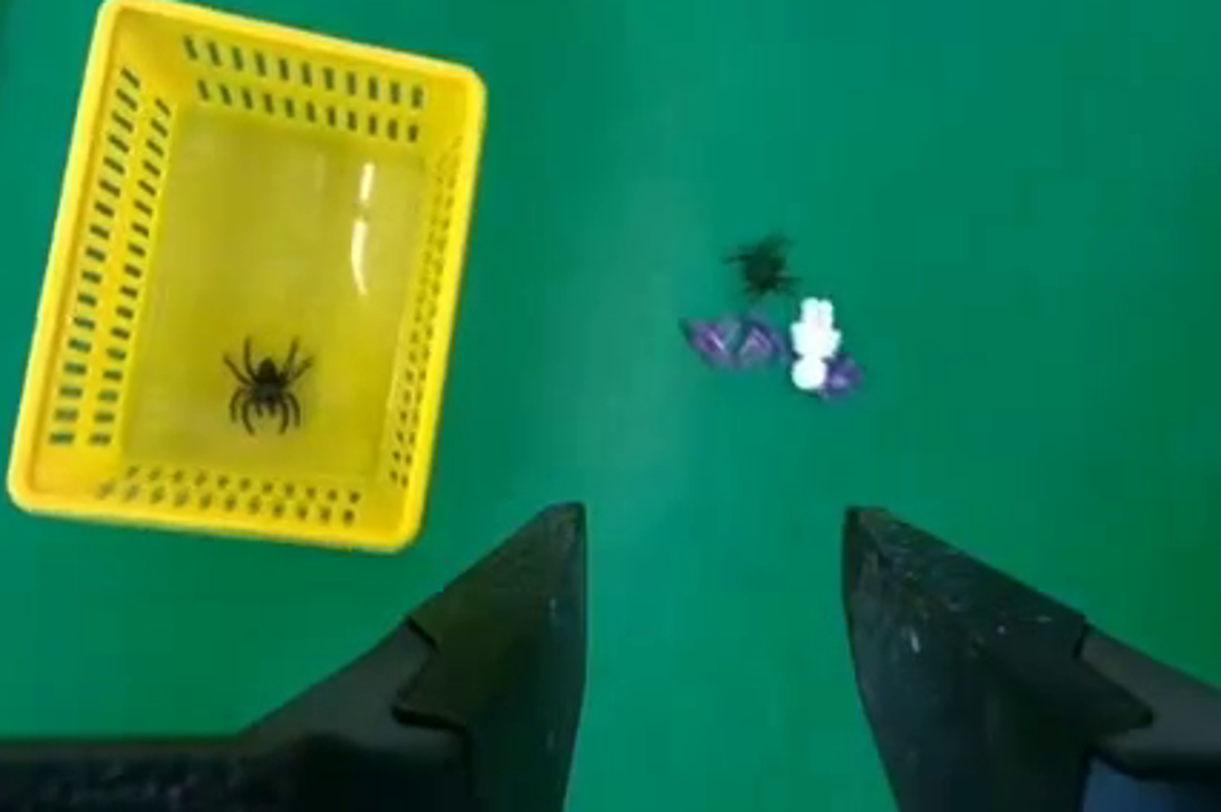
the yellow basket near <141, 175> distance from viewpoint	30 centimetres
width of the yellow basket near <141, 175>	11 centimetres
